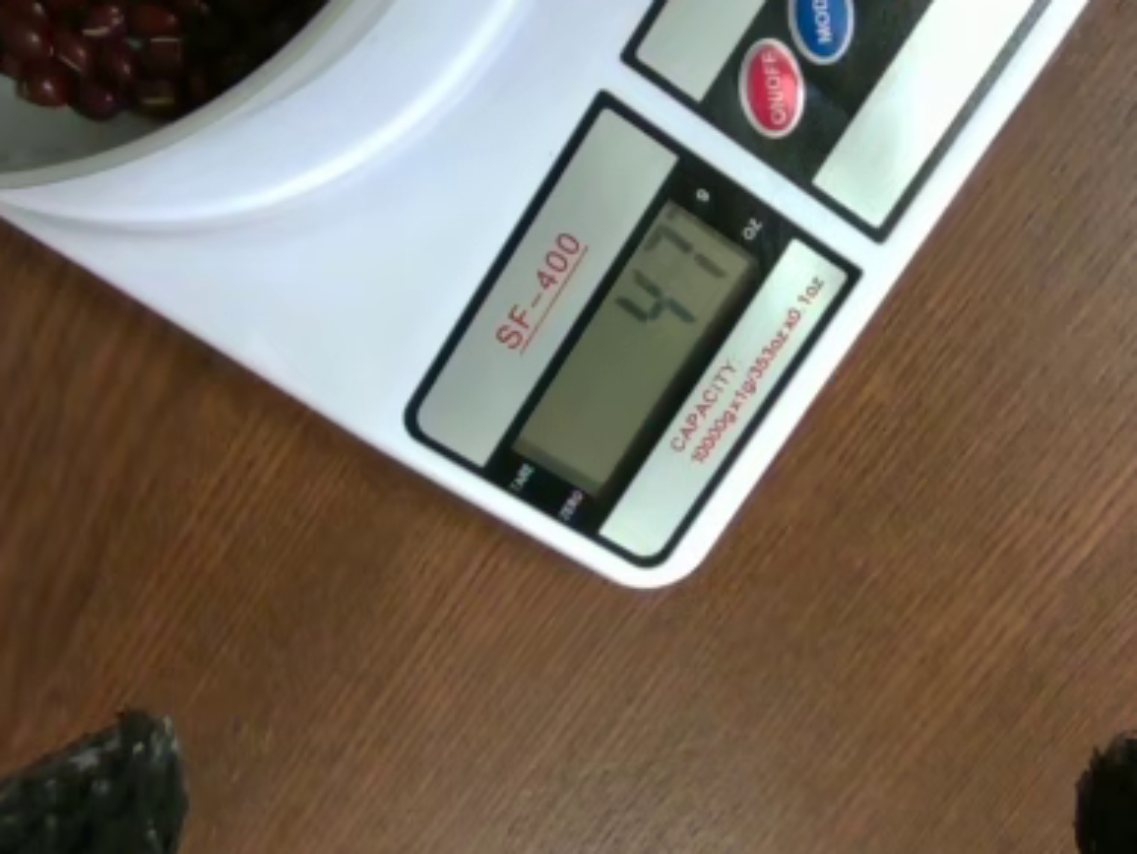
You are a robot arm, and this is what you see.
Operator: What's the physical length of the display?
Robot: ~51 millimeters.
